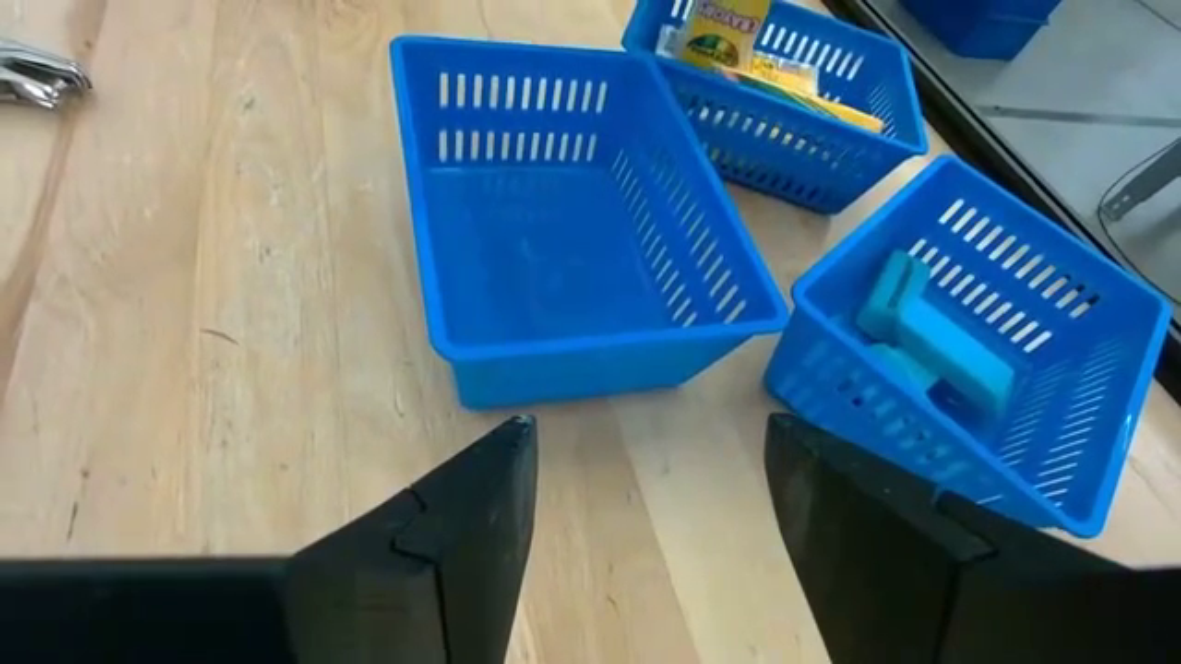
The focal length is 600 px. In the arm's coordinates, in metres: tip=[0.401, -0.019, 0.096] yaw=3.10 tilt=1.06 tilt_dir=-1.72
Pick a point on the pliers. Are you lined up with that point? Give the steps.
Pliers: pixel (43, 76)
Spot straight below the gripper: (572, 592)
Gap right in the image ~ -0.238 m
Gap up in the image ~ 0.187 m
Image right, in the arm's axes = (cos(yaw), sin(yaw)) = (cos(3.10), sin(3.10)) = (-0.999, 0.042)
Image up, in the arm's axes = (-sin(yaw), cos(yaw)) = (-0.042, -0.999)
Move = gap right * image right + gap up * image up = -0.238 * (-0.999, 0.042) + 0.187 * (-0.042, -0.999) = (0.230, -0.197) m
New position = tip + move = (0.401, -0.019) + (0.230, -0.197) = (0.631, -0.216) m
Length of the move = sqrt(0.230**2 + (-0.197)**2) = 0.303 m
Lined up (within 0.02 m)? 0.303 >= 0.02, so no
